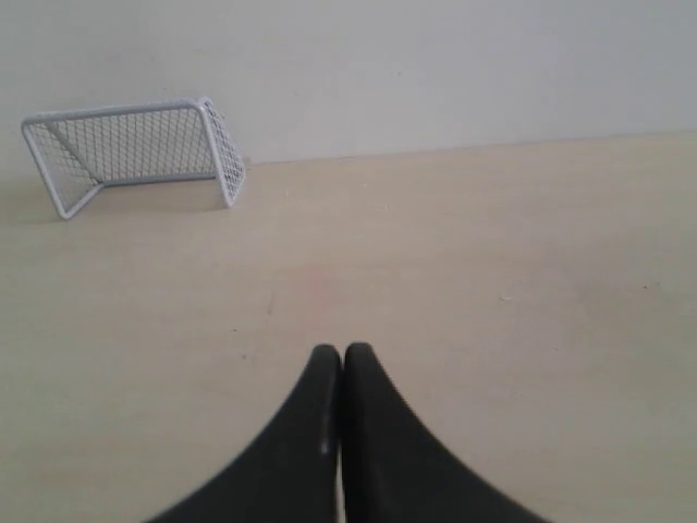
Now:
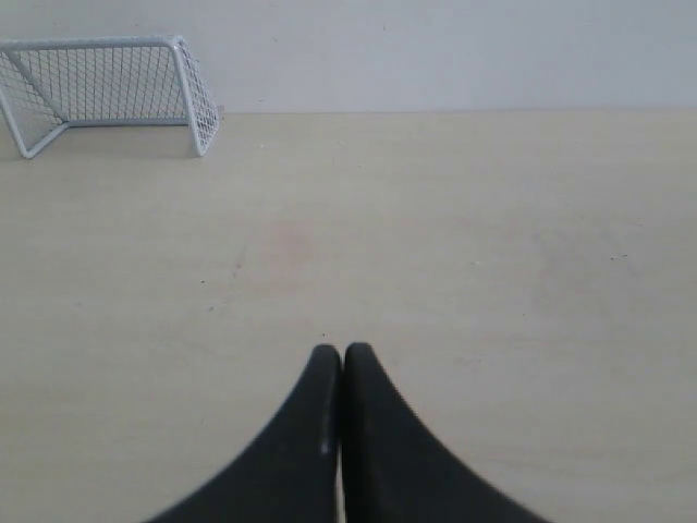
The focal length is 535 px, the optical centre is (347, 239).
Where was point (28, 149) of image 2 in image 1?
[66, 211]
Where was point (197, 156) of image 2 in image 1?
[225, 207]
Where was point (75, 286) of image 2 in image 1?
[113, 340]
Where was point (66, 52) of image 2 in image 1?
[101, 119]
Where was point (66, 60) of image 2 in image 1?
[101, 126]
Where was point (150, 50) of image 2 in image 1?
[179, 112]
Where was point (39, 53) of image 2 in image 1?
[76, 122]
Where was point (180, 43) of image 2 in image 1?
[206, 103]
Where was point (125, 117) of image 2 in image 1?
[157, 174]
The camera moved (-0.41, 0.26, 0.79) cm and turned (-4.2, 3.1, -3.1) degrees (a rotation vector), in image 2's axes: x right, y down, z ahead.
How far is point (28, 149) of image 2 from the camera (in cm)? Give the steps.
Match in image 1: (66, 211)
Lens distortion: small
With the camera's turn undone = (66, 211) rotated by (4.2, -3.1, 3.1) degrees = (29, 153)
Disparity in y = 153 − 149 = 4 px, too small to triangulate
Estimated depth ≈ 61.7 cm
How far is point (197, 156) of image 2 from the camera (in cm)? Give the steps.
Match in image 1: (225, 207)
Lens distortion: small
With the camera's turn undone = (225, 207) rotated by (4.2, -3.1, 3.1) degrees = (196, 159)
Disparity in y = 159 − 156 = 3 px, too small to triangulate
Estimated depth ≈ 59.7 cm
